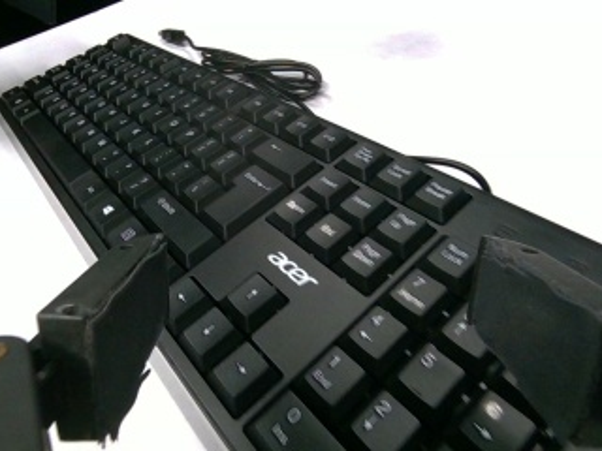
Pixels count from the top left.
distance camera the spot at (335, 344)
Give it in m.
Looks like 0.130 m.

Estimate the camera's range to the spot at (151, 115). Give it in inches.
9.6 in.

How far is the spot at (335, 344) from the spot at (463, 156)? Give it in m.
The distance is about 0.118 m.

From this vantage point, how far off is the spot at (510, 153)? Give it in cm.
About 19.6 cm.

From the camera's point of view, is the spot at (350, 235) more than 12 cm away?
yes

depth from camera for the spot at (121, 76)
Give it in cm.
Around 29.9 cm.

